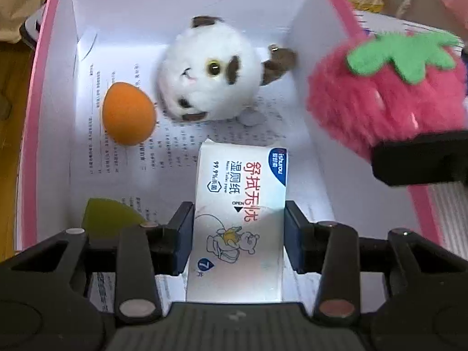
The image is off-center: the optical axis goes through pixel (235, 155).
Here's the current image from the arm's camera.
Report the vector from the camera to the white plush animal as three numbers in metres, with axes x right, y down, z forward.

(-0.018, -0.035, 0.224)

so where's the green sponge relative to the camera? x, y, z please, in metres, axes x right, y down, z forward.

(-0.078, 0.053, 0.195)

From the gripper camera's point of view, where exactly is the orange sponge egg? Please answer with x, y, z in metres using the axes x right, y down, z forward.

(-0.075, -0.012, 0.232)

